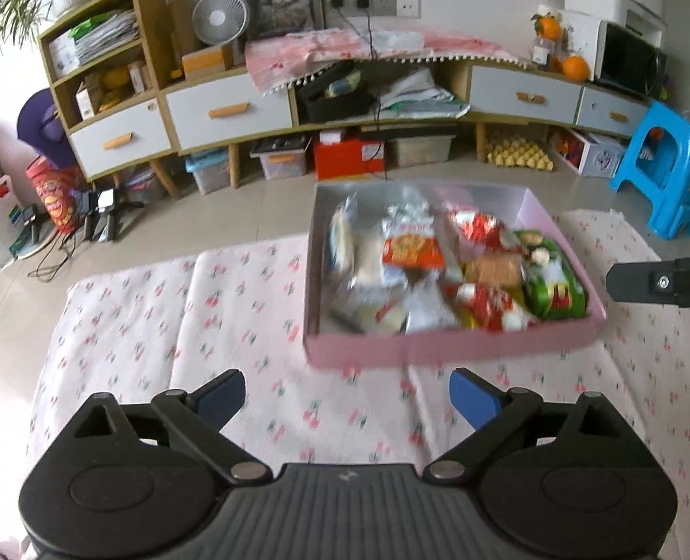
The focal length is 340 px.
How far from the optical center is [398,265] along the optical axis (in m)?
0.263

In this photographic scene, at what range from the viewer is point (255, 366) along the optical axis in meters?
0.256

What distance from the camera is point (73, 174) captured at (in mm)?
916

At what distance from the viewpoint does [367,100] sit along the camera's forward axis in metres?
0.906

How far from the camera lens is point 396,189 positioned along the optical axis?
1.171 ft

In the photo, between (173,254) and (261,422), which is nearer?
(261,422)

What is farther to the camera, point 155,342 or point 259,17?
point 259,17

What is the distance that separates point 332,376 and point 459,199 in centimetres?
24.7

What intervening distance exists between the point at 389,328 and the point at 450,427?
0.088 m

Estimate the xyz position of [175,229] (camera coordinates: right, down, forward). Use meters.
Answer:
(-0.533, -0.163, 0.959)

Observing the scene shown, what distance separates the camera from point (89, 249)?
0.942 metres

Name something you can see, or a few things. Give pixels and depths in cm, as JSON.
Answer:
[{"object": "pink box", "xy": [450, 348], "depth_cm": 23.2}, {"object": "cherry-print cloth", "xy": [242, 312], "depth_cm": 29.5}]

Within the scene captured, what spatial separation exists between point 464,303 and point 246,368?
17.8cm

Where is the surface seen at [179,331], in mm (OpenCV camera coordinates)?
(-153, 47, 283)

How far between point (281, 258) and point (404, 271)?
0.138 meters

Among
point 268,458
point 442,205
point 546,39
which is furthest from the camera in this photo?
point 546,39

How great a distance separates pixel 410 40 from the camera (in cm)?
79.8

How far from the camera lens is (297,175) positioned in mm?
1087
